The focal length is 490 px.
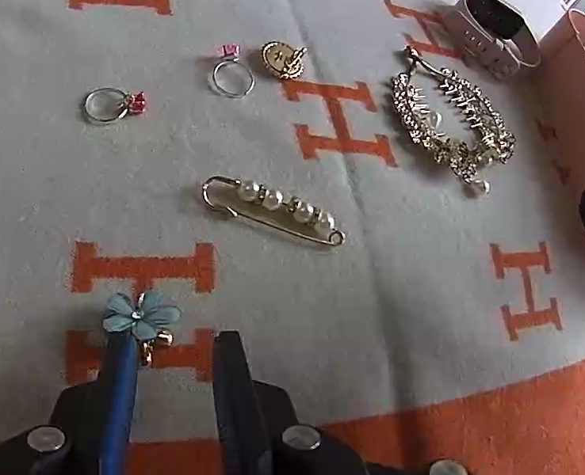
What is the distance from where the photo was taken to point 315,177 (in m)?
0.186

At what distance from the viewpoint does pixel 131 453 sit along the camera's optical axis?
0.126 meters

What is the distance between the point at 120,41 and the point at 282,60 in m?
0.069

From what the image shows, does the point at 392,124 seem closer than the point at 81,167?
No

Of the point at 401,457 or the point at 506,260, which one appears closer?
the point at 401,457

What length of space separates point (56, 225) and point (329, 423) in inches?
4.34

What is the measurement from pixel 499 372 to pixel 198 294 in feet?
0.432

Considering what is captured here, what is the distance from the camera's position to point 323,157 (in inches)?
7.54

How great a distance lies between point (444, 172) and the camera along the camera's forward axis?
21.7 centimetres

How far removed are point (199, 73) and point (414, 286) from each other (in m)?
0.119

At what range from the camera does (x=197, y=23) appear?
0.195 m

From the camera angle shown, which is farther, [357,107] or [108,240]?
[357,107]

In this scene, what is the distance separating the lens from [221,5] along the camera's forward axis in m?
0.205

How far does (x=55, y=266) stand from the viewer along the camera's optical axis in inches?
5.36

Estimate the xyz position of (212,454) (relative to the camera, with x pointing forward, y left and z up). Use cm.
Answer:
(13.5, 2.1, -6.6)

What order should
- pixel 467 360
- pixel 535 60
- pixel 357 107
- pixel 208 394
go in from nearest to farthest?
1. pixel 208 394
2. pixel 467 360
3. pixel 357 107
4. pixel 535 60

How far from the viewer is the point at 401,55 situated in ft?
0.787

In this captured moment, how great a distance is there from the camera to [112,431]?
7.7 centimetres

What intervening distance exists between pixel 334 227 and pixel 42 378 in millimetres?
111

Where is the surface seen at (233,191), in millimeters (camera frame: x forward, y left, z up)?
(168, 21, 16)

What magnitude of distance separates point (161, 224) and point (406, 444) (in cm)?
11.6

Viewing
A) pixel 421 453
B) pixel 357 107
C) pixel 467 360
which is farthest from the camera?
pixel 357 107

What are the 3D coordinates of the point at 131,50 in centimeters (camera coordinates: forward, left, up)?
(17.7, 6.2, 7.6)
